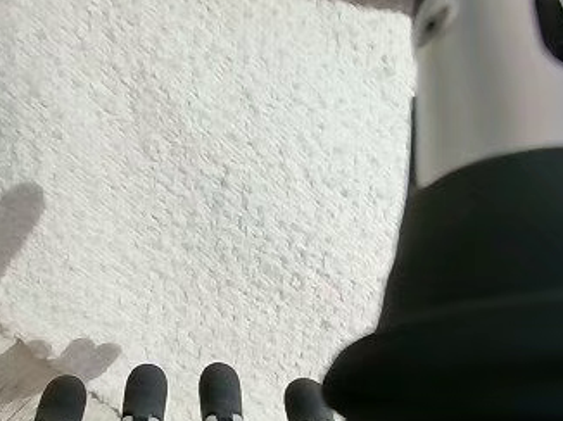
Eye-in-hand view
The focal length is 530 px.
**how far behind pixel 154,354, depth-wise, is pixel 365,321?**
around 3.4 cm

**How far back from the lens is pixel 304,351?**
around 24.2 cm

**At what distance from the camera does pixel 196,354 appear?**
around 22.4 cm

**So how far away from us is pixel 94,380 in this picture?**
around 21.0 cm

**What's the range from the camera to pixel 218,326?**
around 22.8 cm

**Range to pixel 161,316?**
around 21.9 cm

